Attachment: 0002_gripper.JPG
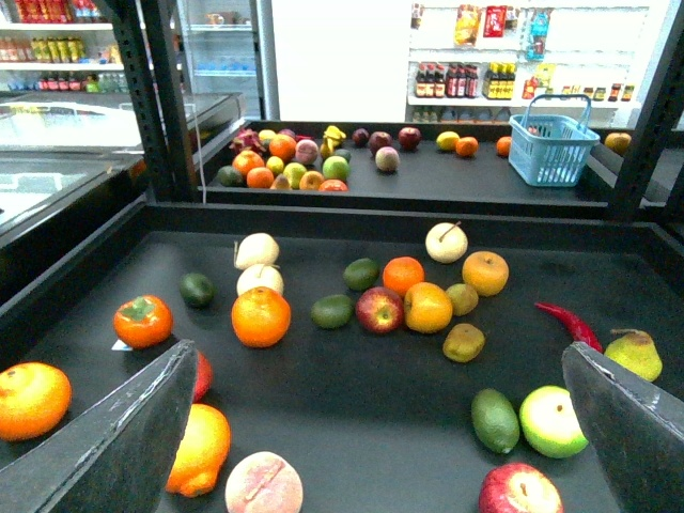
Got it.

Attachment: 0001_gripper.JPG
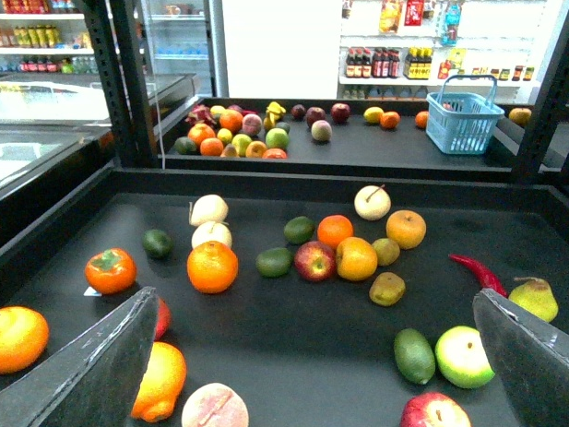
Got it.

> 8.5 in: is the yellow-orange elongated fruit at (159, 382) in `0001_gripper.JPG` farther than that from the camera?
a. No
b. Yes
b. Yes
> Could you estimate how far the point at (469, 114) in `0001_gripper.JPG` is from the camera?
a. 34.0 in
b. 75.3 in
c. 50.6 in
c. 50.6 in
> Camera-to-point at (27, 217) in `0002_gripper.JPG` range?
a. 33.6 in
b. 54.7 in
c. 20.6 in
a. 33.6 in
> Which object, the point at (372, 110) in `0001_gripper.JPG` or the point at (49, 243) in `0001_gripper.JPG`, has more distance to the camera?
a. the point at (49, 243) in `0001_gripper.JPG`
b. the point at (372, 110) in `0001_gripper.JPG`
b. the point at (372, 110) in `0001_gripper.JPG`
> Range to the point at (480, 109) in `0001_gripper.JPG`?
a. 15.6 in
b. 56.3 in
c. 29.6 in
b. 56.3 in
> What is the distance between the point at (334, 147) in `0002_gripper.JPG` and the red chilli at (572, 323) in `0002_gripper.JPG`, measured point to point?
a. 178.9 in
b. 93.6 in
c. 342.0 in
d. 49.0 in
d. 49.0 in
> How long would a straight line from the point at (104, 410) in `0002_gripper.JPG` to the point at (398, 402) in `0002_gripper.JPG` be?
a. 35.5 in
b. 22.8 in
b. 22.8 in
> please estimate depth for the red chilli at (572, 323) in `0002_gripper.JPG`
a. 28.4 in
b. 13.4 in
a. 28.4 in
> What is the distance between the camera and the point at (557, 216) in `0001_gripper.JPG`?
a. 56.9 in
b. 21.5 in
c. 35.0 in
c. 35.0 in
